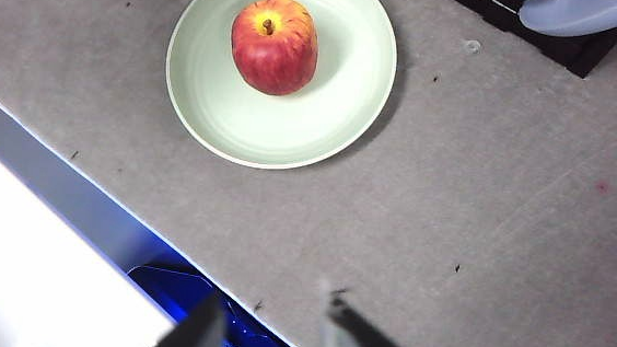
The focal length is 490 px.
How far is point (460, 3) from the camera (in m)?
0.446
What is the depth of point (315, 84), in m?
0.438
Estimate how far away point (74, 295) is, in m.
0.412
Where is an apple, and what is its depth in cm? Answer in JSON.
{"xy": [272, 33], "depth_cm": 39.1}
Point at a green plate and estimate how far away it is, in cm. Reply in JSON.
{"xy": [256, 129], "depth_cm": 43.4}
